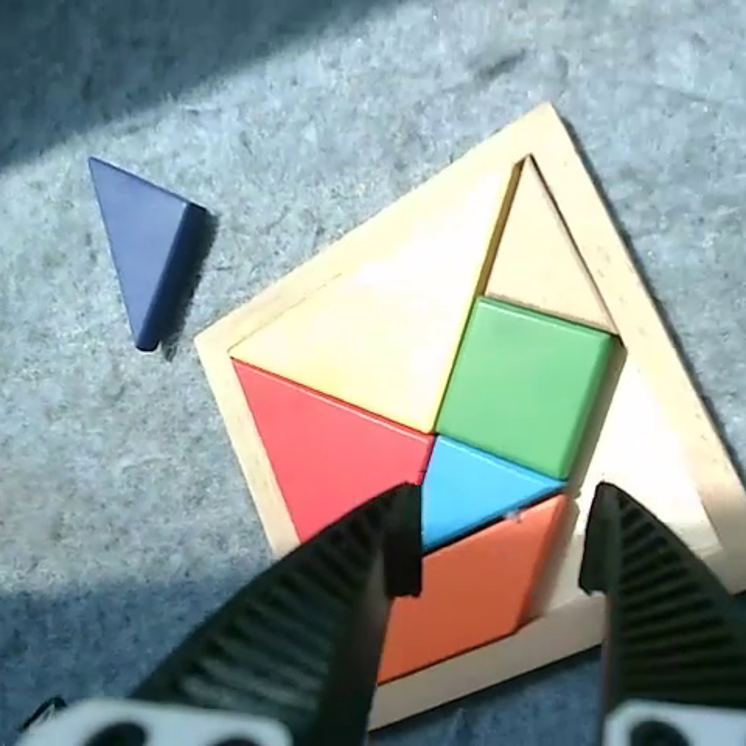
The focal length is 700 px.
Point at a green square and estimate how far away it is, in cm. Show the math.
Position in the image: (522, 386)
Endpoints: (495, 456), (549, 315)
Size in the image = √((549 − 495)² + (456 − 315)²) = 151 px
Physical size ≈ 3.7 cm
Distance = focal length × physical size ÷ size in the image = 700 × 3.7 ÷ 151 = 17.2 cm
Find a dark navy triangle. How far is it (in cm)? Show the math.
Position in the image: (145, 241)
Endpoints: (113, 256), (213, 230)
Size in the image = √((213 − 113)² + (256 − 230)²) = 103 px
Physical size ≈ 3.3 cm
Distance = focal length × physical size ÷ size in the image = 700 × 3.3 ÷ 103 = 22.4 cm
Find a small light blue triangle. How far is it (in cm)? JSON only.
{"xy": [476, 488], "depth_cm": 17.4}
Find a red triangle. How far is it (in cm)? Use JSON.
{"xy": [322, 453], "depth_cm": 19.1}
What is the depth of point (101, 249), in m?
0.235
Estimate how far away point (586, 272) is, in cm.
16.6
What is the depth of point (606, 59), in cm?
17.3
